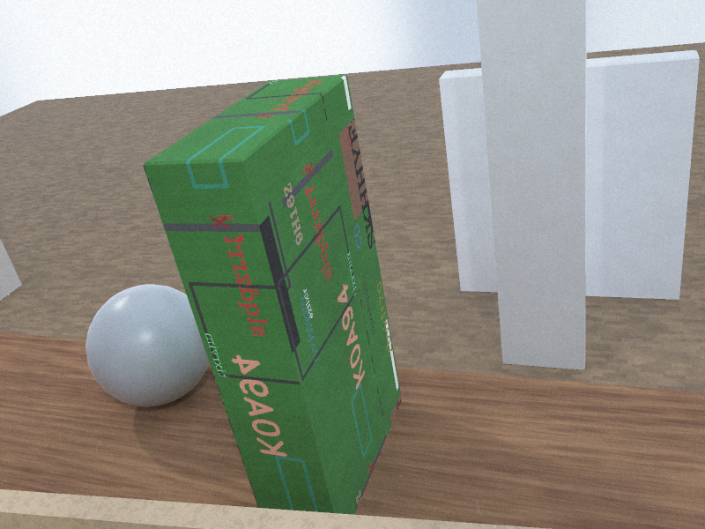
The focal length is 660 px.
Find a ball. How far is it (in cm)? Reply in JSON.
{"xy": [146, 346], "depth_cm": 33.4}
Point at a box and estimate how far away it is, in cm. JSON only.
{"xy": [286, 287], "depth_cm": 21.9}
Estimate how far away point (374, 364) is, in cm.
30.0
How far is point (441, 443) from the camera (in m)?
0.312
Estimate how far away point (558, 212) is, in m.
1.424
